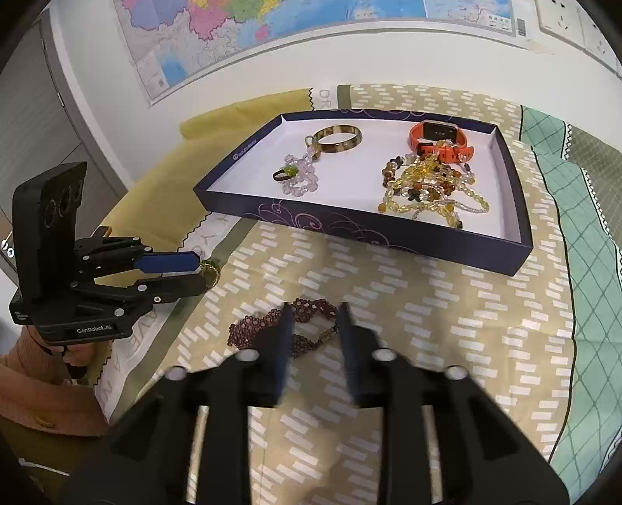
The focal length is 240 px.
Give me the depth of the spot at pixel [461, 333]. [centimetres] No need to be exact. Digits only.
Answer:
11
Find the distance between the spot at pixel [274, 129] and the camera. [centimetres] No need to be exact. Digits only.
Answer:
31
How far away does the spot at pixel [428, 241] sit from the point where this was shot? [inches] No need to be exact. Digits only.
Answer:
5
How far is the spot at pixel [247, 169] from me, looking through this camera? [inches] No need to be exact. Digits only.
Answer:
11
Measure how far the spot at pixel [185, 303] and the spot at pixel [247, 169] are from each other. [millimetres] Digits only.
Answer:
172
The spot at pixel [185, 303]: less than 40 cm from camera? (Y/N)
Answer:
Y
